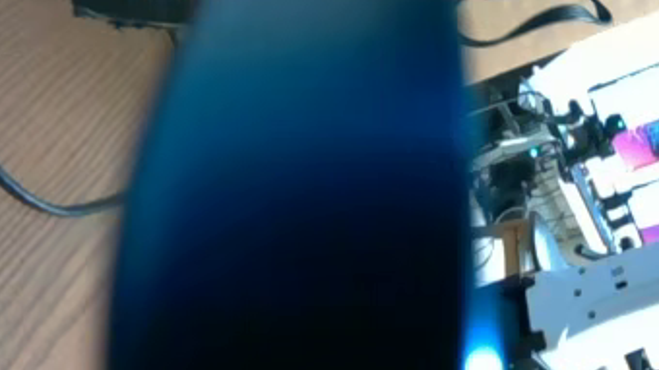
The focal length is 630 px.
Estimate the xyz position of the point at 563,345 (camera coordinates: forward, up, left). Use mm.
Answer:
(400, -105, -152)

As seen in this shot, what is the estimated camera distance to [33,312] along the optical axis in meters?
0.302

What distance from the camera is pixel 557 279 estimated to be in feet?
1.394

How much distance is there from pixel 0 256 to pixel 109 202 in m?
0.073

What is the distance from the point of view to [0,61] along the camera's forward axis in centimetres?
32.6

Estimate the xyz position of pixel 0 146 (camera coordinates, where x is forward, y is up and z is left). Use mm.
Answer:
(311, 19, 152)

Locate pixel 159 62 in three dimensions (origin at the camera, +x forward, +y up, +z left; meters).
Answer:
(0.436, 0.083, 0.113)

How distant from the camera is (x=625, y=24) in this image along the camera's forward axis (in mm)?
835

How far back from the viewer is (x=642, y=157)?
285.1 cm

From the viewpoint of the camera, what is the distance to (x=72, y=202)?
33.8 centimetres

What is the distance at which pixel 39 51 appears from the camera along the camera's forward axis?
348 millimetres

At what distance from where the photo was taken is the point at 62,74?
35.9 centimetres

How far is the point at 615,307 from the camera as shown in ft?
1.273
